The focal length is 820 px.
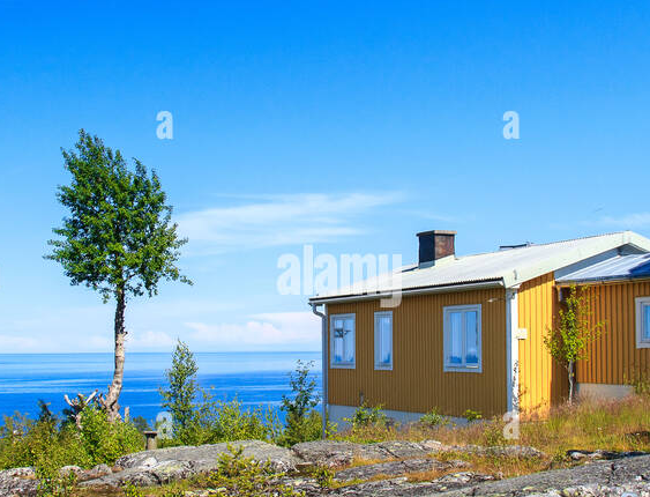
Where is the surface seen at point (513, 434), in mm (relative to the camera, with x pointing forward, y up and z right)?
(13761, -3185, 3226)

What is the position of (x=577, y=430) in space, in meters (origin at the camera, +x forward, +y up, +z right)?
(13.65, -3.10, 4.30)

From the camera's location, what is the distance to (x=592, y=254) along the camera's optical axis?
61.6 feet

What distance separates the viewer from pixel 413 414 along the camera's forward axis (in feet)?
62.3

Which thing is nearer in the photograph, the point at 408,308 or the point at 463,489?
the point at 463,489

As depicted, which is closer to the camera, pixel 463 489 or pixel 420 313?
pixel 463 489

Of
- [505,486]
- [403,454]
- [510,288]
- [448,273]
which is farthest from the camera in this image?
[448,273]

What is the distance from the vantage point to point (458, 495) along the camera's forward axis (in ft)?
25.4

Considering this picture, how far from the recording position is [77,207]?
2117 centimetres

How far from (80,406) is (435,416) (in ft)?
26.4

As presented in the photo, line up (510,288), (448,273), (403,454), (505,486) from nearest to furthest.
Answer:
1. (505,486)
2. (403,454)
3. (510,288)
4. (448,273)

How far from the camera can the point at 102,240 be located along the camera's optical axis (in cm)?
2096

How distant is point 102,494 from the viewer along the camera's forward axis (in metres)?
10.6

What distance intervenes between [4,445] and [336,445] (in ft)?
20.9

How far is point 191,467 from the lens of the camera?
11.9m

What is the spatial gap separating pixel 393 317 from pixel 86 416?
7896mm

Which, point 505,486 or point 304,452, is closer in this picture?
point 505,486

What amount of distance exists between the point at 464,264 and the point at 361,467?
10.5 meters

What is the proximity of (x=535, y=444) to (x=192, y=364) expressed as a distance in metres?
8.06

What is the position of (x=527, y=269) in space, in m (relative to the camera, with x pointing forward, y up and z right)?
(17.37, -0.49, 4.29)

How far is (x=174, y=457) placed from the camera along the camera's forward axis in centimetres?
1254

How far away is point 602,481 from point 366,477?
3718 millimetres

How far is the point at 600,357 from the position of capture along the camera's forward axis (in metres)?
17.6
